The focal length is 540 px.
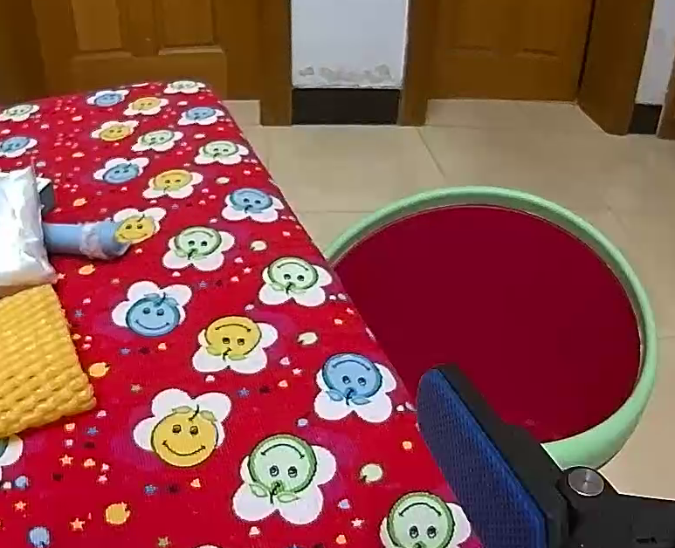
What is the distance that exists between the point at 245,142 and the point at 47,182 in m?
0.151

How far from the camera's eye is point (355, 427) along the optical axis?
21.2 centimetres

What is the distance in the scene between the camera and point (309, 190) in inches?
54.85

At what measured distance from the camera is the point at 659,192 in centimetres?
157.7

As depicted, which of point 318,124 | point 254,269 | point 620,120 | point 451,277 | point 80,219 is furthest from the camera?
point 620,120

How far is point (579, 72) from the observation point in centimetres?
197.1

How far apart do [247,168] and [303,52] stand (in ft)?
4.267

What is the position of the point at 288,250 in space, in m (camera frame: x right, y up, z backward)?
(-0.027, 0.013, -0.297)

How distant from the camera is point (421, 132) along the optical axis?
170.1 centimetres

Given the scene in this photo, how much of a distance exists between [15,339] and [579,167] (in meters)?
1.747

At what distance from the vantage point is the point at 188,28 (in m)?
1.596

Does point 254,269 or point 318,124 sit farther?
point 318,124

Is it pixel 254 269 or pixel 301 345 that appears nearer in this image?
pixel 301 345

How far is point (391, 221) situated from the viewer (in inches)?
16.11

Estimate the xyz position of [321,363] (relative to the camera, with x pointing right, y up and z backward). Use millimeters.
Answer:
(-6, -39, -237)

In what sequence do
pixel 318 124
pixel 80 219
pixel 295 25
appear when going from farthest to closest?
1. pixel 318 124
2. pixel 295 25
3. pixel 80 219

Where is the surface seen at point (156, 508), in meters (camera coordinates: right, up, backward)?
(-0.060, -0.087, -0.176)

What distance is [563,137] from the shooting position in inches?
70.42

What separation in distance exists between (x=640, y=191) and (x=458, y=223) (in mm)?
1481

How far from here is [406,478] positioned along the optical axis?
0.197m

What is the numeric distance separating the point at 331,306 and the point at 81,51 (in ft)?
5.718

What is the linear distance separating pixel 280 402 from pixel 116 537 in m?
0.085

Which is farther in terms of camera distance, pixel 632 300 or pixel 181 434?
pixel 632 300
